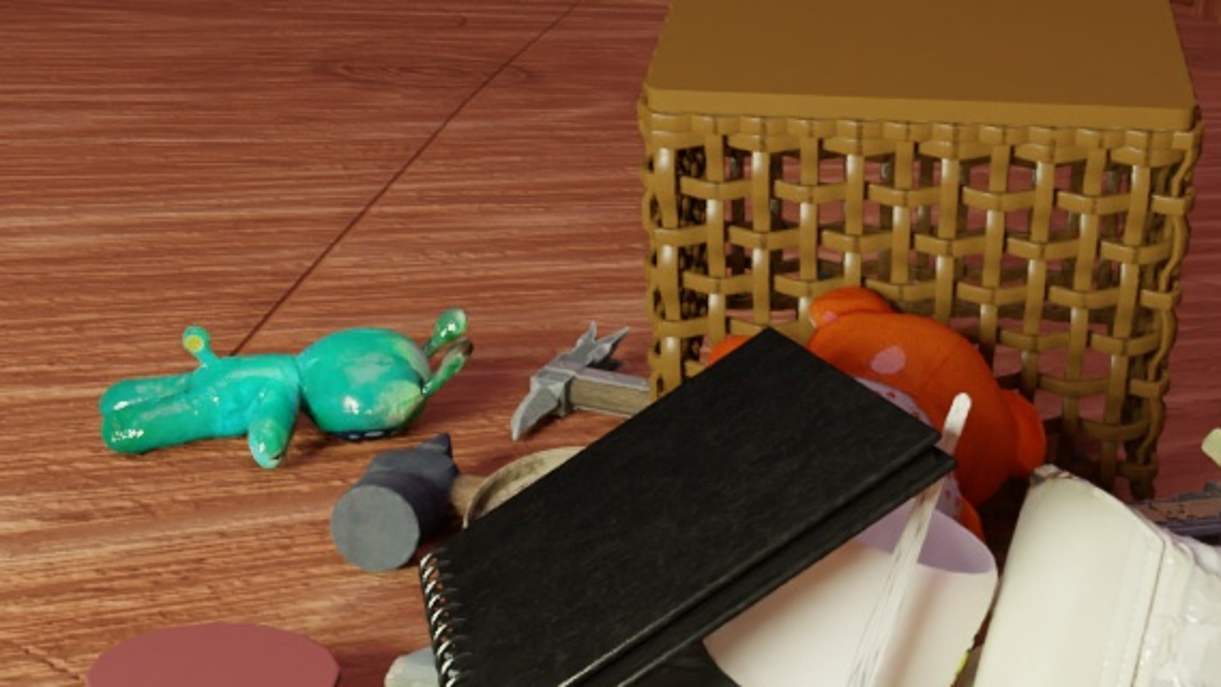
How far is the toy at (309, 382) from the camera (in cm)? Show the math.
Edge pixels: (100, 398), (455, 375)
Real size ≈ 18.3 cm
Size in the image = √((455 − 100)² + (398 − 375)²) = 356 px
Focal length ≈ 1970 px
Distance = focal length × real size / size in the image = 1970 × 18.3 / 356 = 101.3 cm
